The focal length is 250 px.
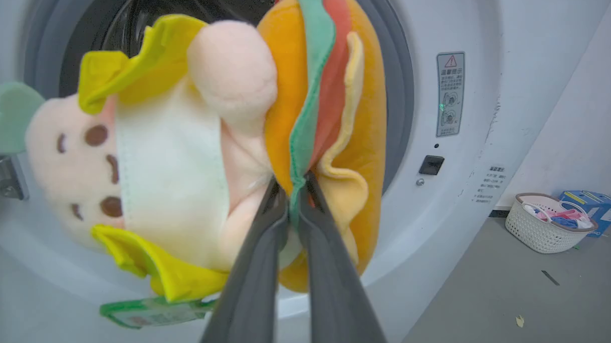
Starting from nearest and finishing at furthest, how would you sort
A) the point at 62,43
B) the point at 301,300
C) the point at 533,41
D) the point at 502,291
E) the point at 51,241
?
the point at 62,43
the point at 533,41
the point at 51,241
the point at 301,300
the point at 502,291

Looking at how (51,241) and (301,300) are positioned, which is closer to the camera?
(51,241)

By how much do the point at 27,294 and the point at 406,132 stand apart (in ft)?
1.442

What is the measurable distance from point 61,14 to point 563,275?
1.415 metres

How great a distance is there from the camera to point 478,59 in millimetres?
213

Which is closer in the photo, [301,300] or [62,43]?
[62,43]

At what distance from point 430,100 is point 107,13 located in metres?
0.283

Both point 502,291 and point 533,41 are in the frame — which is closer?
point 533,41

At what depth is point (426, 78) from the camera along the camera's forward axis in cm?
21.8

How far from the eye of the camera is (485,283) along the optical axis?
0.781 meters

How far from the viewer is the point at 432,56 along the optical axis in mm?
209

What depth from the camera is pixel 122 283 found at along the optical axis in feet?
0.918

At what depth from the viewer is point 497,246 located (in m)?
0.954

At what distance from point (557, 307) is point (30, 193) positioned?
1241mm

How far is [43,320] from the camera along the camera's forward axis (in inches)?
10.49

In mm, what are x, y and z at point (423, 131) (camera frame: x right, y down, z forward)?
(118, -40, 246)

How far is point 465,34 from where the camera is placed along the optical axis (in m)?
0.202

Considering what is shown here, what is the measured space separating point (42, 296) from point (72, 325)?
0.059 metres

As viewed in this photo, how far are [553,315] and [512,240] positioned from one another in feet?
1.154

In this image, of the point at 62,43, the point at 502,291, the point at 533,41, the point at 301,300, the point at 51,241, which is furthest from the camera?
the point at 502,291

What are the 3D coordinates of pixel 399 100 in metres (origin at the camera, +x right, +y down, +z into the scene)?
(0.084, -0.064, 0.219)

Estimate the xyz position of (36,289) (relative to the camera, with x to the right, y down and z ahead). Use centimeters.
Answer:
(-29.0, 12.8, 24.2)

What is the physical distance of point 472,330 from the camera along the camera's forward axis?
636 millimetres
